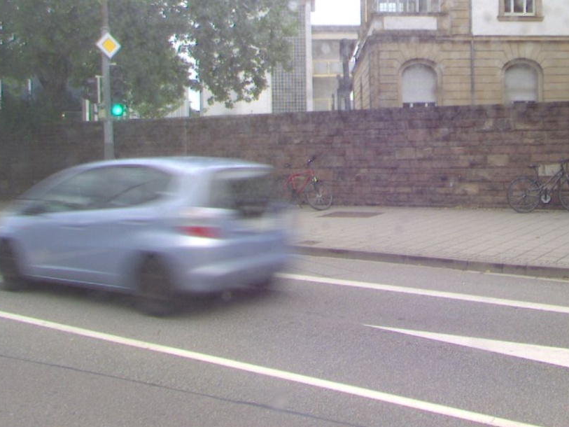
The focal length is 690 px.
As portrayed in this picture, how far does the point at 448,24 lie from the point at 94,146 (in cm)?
1642

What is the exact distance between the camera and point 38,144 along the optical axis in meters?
22.4

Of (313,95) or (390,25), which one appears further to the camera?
(313,95)

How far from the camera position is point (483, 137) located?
14.8 meters

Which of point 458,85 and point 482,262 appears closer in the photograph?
point 482,262

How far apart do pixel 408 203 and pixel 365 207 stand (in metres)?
1.01

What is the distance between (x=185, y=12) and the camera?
25.5 m

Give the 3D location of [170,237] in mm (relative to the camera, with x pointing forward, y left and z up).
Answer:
(6688, 1037, -207)

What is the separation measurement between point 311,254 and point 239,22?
22.1 meters

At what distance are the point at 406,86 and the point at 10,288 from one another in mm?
23920

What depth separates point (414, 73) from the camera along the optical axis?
30.0 metres

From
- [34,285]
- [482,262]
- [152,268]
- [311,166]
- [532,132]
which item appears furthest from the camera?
[311,166]

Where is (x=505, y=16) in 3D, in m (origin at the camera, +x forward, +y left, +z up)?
(29.13, -9.85, 8.42)

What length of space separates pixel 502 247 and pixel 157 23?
20.5 meters

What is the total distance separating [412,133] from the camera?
15672 mm

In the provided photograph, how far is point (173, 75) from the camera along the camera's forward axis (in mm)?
27913

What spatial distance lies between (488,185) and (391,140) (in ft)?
8.36

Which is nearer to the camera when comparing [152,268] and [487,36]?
[152,268]

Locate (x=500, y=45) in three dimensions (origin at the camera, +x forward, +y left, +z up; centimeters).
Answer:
(2924, -962, 718)

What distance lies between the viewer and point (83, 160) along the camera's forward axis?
2101cm

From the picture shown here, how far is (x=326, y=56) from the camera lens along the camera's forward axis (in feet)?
200

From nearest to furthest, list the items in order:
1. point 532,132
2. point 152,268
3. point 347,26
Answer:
point 152,268, point 532,132, point 347,26

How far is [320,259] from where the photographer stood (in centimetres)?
715
